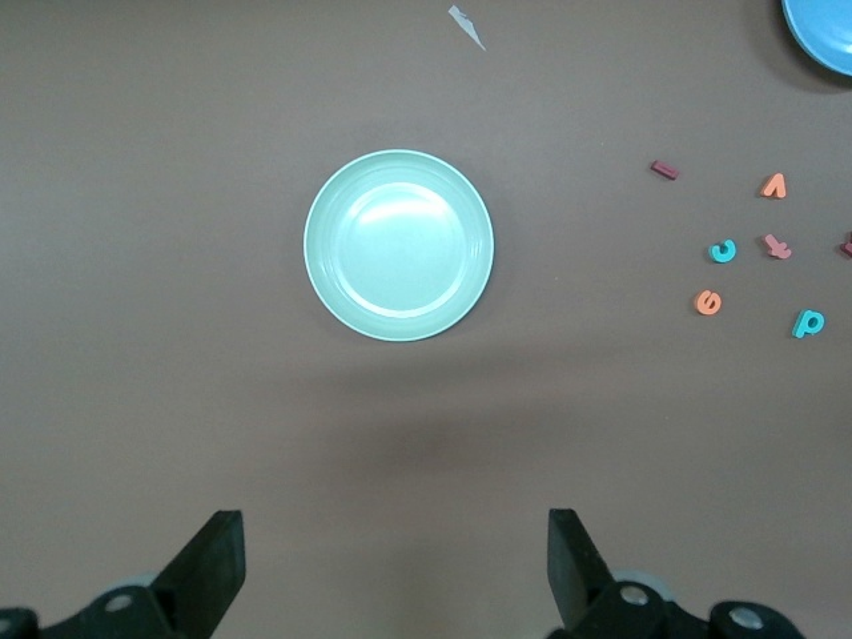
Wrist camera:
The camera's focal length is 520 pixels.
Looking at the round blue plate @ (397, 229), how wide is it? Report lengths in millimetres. 197 mm
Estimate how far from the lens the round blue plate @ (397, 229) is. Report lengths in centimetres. 55.1 cm
